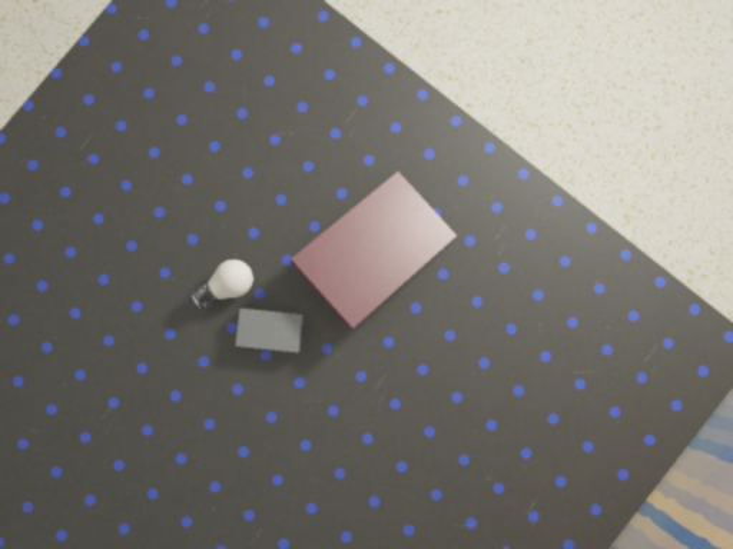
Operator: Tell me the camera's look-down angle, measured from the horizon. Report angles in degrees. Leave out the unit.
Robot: 86
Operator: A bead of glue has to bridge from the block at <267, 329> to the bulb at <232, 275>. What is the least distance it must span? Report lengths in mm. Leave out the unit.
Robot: 15
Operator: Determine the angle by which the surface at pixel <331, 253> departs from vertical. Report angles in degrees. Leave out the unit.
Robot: 73
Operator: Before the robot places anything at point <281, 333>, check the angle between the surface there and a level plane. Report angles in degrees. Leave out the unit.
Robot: 0
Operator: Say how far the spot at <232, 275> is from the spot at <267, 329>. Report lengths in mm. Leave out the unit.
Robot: 83
